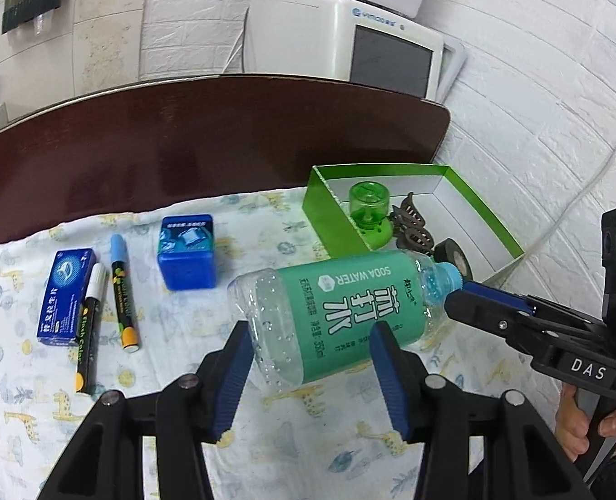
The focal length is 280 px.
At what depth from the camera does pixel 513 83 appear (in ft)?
0.904

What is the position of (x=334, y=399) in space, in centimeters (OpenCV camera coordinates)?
(2.3, 13.3, 22.1)

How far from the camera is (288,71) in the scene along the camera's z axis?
38.2 cm

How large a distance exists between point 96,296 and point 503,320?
32.7 cm

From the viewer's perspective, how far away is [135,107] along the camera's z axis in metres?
0.194

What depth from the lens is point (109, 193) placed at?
24.2 centimetres

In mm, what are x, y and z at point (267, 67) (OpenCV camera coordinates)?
(-82, -355, 452)

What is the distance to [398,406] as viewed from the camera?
2.81 inches

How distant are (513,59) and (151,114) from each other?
486 mm

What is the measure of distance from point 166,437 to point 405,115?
40.7 centimetres

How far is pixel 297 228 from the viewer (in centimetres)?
34.5

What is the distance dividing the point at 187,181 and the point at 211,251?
0.106 m

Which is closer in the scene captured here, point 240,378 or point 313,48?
point 240,378

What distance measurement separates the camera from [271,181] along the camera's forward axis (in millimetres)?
338

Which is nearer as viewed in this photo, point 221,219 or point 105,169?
point 105,169

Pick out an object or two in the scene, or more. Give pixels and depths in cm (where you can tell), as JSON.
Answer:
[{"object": "table", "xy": [180, 143], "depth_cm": 24.6}, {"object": "blue cube box", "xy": [188, 252], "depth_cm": 22.4}, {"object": "giraffe-print cloth", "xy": [271, 483], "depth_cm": 16.1}, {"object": "flat blue carton", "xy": [66, 297]}, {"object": "soda water bottle", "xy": [334, 320]}]

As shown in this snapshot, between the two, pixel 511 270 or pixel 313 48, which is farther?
pixel 511 270

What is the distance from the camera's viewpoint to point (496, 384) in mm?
254
